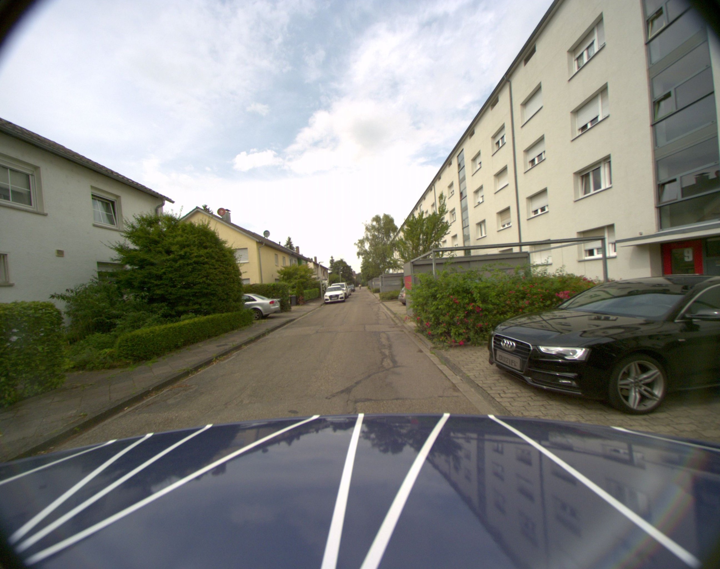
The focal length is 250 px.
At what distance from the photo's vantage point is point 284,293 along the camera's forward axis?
16589 mm

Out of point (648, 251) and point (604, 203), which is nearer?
point (648, 251)

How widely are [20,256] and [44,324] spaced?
507 centimetres

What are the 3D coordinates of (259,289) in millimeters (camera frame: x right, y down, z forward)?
(-6647, 161, 16450)

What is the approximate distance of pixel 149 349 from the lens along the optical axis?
593 cm

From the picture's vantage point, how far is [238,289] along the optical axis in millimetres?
10593

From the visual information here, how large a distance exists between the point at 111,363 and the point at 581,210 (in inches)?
692

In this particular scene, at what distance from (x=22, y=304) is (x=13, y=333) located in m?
5.08

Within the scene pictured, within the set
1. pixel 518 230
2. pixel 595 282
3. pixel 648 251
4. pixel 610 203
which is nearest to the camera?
pixel 648 251

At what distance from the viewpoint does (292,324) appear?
12.4 meters

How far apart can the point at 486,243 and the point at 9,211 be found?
23780 millimetres

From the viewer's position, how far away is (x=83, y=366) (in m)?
5.43

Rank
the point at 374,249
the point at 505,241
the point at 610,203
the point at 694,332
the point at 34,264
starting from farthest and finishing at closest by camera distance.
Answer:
the point at 374,249
the point at 505,241
the point at 610,203
the point at 34,264
the point at 694,332

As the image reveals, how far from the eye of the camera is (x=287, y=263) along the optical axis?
100 ft

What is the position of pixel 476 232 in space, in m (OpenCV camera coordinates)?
(10.03, -4.79, 21.98)

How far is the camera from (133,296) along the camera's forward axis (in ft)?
25.1

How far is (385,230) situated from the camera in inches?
1951

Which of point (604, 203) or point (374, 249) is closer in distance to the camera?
point (604, 203)

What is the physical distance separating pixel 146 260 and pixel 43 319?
4.21 metres

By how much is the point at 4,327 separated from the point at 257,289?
1297 centimetres

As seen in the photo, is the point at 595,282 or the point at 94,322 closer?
the point at 94,322

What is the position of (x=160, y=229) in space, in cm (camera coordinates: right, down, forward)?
(-662, -190, 833)

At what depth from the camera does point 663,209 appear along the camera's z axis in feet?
28.0
